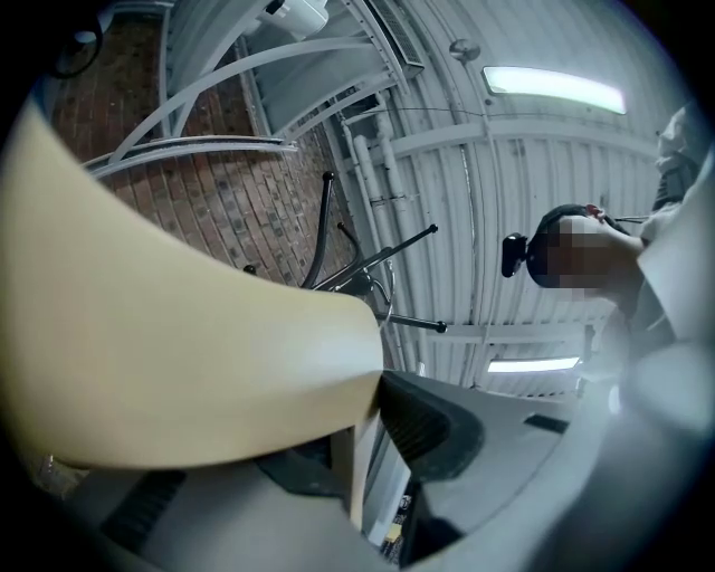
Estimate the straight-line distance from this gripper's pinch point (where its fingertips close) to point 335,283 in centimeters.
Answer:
19.3

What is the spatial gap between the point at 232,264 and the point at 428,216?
1532 mm

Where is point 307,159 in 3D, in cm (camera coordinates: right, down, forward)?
(-33.1, -81.8, 88.6)

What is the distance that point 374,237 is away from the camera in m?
1.287

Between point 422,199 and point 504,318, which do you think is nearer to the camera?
point 422,199

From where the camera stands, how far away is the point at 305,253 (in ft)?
2.923

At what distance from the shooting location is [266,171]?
0.650 metres

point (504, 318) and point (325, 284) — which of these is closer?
point (325, 284)

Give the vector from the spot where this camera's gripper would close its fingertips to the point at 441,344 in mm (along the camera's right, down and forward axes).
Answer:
(1152, 748, 2088)

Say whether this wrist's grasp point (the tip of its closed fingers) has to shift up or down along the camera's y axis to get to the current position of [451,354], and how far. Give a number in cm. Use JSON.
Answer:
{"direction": "down", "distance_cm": 93.5}

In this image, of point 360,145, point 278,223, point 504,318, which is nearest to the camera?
point 278,223

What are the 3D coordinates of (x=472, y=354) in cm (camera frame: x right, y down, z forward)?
(161.4, 95.9, 208.6)

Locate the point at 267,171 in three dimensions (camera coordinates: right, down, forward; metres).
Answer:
(-0.446, -0.566, 0.657)

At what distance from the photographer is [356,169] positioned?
41.96 inches

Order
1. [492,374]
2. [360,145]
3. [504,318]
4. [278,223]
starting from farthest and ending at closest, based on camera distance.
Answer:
1. [492,374]
2. [504,318]
3. [360,145]
4. [278,223]

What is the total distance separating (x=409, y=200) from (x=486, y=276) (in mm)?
1074

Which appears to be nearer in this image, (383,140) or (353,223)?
(383,140)

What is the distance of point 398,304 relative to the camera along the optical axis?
5.244 feet

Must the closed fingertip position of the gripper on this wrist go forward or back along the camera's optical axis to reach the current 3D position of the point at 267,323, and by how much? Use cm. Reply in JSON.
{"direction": "back", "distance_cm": 5.5}

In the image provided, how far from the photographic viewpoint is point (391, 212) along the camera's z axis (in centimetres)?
122.6

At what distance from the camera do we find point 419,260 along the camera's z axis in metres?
1.696

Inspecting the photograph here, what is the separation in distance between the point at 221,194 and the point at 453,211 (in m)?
1.628

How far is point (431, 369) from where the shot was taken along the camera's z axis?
257.3 centimetres

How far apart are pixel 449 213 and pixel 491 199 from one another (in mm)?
384

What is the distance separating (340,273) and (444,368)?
2.895m

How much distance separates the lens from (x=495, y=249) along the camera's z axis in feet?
4.281

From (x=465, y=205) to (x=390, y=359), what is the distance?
2.028 metres
